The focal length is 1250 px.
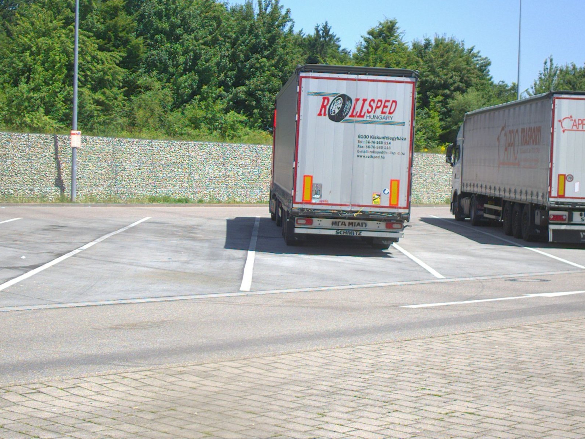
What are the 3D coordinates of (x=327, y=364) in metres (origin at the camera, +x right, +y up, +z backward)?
(0.27, -1.14, -9.89)

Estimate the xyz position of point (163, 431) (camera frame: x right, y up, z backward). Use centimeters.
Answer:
(-74, -121, -720)

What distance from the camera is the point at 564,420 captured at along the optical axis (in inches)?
313

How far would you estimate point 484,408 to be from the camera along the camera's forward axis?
8.20m

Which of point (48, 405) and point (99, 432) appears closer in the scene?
point (99, 432)

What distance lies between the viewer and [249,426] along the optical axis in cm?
747

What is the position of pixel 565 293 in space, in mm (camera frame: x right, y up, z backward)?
(4144, -1116, -19098)

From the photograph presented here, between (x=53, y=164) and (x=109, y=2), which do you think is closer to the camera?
(x=53, y=164)

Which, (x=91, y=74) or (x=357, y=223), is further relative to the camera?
(x=91, y=74)

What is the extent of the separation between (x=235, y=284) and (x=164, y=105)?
3580 centimetres

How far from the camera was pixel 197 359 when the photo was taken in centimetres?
1111

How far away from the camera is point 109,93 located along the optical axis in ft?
172

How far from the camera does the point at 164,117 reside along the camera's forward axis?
54.4 meters

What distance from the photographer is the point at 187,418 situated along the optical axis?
763 centimetres

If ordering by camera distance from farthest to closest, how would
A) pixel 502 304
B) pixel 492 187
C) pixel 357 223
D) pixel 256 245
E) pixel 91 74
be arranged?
1. pixel 91 74
2. pixel 492 187
3. pixel 256 245
4. pixel 357 223
5. pixel 502 304

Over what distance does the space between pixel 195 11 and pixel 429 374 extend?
49.6 metres

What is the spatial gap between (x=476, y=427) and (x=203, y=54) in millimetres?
50883

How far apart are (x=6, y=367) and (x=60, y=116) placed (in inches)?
1598

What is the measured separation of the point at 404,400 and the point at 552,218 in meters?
25.6

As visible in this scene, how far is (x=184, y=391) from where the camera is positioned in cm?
857

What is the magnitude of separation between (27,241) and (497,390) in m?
19.5

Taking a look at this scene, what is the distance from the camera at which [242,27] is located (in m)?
59.8

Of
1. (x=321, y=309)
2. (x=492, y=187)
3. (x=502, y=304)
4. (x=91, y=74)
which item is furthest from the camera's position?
(x=91, y=74)
